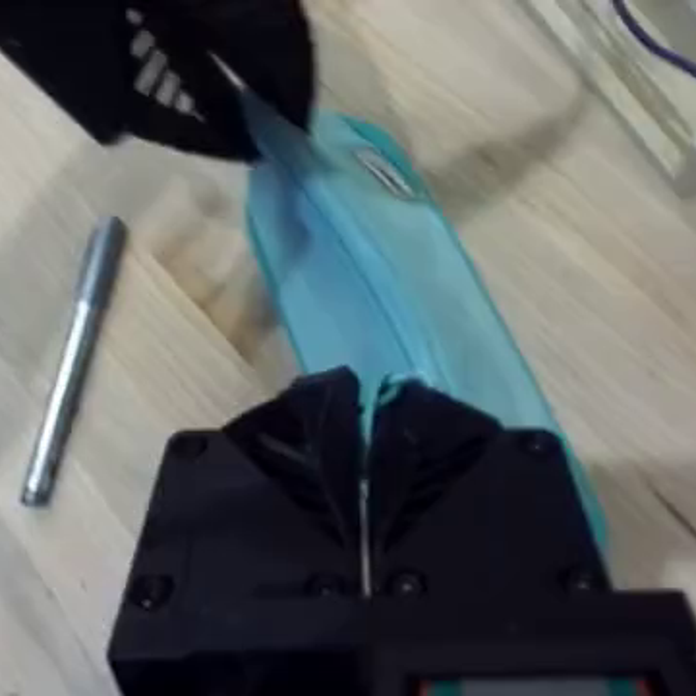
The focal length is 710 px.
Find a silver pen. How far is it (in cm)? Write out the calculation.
Pixel: (107, 242)
Opposite edges: (34, 505), (113, 216)
Span in the image = sqrt((113 - 34)^2 + (505 - 216)^2) = 300 px
True span ≈ 14.2 cm
Distance = focal length * true span / span in the image = 710 * 14.2 / 300 = 33.6 cm
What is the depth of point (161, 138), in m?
0.24
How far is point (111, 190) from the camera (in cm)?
36.0
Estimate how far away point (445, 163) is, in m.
0.33
